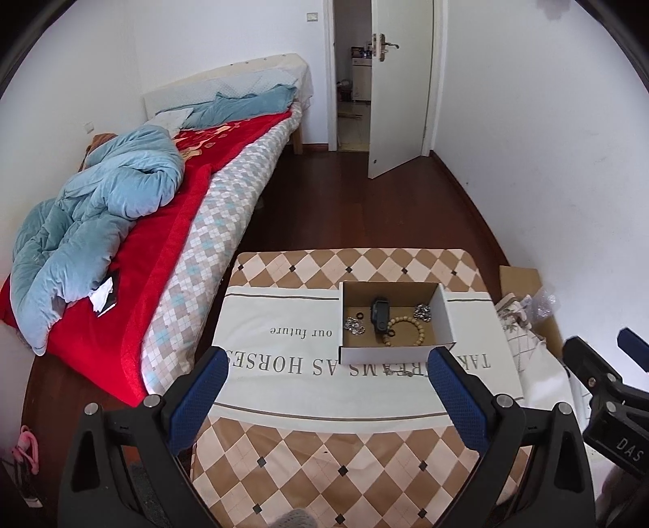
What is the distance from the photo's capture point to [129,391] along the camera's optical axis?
1.190 feet

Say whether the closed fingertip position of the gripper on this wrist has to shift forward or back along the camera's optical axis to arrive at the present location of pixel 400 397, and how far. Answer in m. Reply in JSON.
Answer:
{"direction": "forward", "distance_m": 0.221}

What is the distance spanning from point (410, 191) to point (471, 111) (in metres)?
0.758

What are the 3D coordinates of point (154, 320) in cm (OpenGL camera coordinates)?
(-35.1, -9.2, -41.3)

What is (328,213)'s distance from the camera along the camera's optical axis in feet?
4.687

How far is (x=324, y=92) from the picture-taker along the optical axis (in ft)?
5.458

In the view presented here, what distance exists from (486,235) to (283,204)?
125.9cm

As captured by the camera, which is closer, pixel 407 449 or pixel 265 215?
pixel 407 449

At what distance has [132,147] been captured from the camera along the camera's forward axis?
70.7cm

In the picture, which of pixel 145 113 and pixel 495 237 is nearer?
pixel 495 237

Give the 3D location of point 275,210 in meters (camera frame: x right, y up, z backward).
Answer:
(-0.317, 0.402, -1.477)

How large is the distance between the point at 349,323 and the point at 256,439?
25.9 centimetres

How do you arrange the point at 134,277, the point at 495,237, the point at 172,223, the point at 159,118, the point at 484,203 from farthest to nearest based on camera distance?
the point at 159,118
the point at 484,203
the point at 495,237
the point at 172,223
the point at 134,277

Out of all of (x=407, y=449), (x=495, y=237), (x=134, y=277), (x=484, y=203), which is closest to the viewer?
(x=407, y=449)

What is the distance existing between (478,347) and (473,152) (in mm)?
1457

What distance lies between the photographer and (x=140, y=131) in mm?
783

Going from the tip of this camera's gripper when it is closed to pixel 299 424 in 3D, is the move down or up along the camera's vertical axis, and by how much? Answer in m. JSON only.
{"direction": "down", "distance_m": 0.192}

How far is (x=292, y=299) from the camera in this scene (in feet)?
1.595

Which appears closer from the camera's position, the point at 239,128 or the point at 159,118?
the point at 239,128

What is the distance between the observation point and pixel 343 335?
0.430 meters

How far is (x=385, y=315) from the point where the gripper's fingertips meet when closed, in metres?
0.289

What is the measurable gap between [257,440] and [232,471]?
71 millimetres

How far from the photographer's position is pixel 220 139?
1.154 meters

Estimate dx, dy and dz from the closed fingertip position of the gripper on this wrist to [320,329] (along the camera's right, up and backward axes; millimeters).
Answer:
(-11, -62, -311)

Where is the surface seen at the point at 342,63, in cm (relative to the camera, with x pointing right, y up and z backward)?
(28.4, 380.3, -327.6)

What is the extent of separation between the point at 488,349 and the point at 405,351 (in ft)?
0.648

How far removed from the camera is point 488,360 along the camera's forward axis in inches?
14.83
